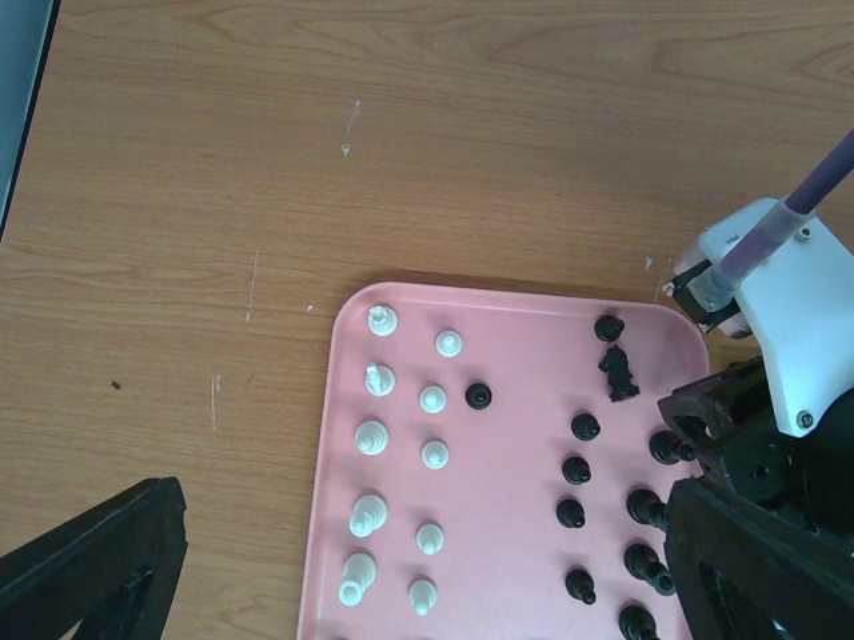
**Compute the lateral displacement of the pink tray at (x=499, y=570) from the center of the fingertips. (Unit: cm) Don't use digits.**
four centimetres to the right

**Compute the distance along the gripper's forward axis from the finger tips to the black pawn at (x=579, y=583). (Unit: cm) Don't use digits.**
thirteen centimetres

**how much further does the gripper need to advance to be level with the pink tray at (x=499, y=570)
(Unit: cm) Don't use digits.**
fourteen centimetres

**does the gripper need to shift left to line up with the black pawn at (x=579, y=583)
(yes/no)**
no

